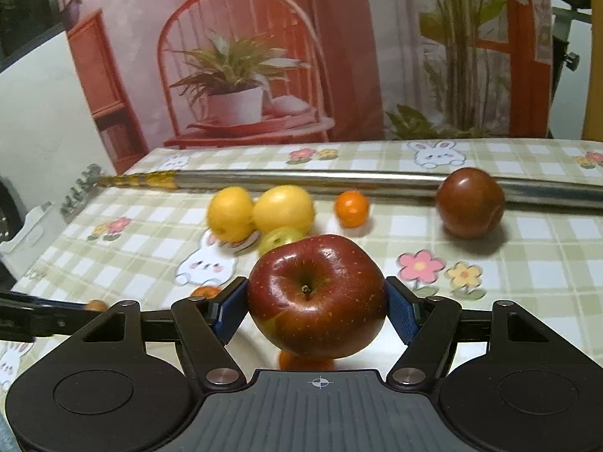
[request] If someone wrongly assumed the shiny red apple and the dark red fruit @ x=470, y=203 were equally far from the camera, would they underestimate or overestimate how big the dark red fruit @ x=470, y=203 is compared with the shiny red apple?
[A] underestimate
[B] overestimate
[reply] [A]
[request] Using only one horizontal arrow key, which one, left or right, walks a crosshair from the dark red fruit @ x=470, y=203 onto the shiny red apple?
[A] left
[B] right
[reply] [A]
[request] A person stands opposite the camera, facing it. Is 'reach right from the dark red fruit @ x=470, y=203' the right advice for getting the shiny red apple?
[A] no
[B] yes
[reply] [B]
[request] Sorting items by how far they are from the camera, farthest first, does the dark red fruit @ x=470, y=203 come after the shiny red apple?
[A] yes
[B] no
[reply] [B]
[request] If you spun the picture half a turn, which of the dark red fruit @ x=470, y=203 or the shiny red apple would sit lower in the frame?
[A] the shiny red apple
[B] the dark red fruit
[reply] [B]
